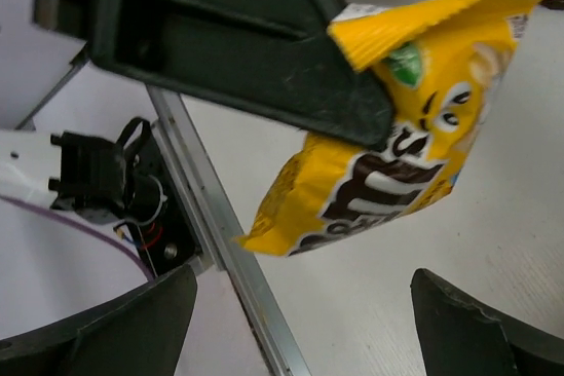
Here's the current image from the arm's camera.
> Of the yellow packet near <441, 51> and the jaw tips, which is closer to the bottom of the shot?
The jaw tips
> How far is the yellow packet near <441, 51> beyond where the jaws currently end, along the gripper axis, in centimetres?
1.2 cm
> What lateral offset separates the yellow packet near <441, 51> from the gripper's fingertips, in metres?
Right by 0.035 m
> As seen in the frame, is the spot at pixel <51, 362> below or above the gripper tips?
Below
